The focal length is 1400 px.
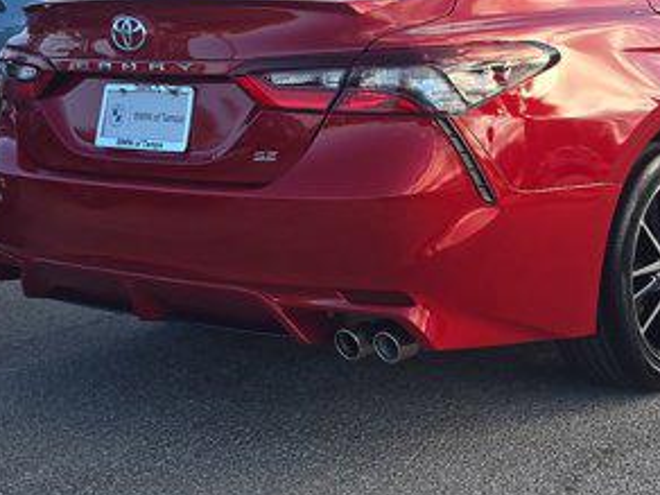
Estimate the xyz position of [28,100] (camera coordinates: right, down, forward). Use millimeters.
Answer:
(-885, -436, 4221)

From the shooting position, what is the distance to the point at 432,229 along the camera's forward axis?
3477 mm

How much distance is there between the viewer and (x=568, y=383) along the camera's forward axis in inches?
168

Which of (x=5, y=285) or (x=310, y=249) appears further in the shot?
(x=5, y=285)

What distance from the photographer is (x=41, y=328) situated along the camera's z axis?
17.3 ft

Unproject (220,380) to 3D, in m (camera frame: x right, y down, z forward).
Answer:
(-0.34, 0.42, 4.53)

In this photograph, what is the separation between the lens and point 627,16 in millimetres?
3987

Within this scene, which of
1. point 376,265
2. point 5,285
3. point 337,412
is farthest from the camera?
point 5,285

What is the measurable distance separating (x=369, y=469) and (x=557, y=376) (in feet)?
2.88

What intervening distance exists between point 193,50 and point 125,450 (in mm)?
1122

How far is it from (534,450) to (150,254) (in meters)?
1.16

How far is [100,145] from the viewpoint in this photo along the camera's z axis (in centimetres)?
396

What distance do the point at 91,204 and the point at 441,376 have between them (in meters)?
1.23

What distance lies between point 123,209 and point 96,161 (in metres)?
0.18

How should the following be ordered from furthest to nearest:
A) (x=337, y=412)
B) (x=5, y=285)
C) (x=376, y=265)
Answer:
(x=5, y=285) → (x=337, y=412) → (x=376, y=265)

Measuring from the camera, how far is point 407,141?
3460mm

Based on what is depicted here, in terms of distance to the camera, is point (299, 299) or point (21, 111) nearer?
point (299, 299)

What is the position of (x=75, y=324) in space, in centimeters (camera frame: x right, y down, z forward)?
(-93, 28, 530)

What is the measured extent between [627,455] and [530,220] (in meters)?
0.67

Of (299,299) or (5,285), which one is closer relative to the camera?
(299,299)

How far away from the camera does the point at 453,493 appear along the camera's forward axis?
3.52 metres

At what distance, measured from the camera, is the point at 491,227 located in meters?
3.56

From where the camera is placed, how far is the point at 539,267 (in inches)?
145
